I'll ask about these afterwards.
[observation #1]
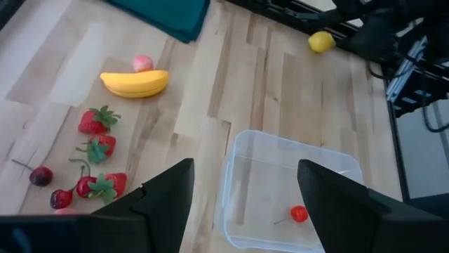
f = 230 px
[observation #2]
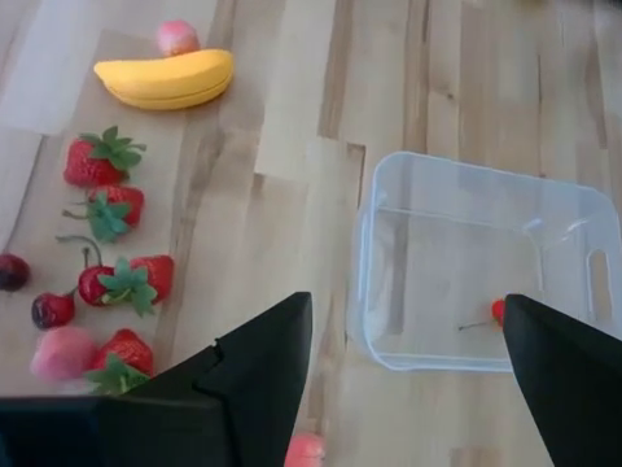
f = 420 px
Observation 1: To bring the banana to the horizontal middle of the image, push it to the right.
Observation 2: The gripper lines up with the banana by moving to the left.
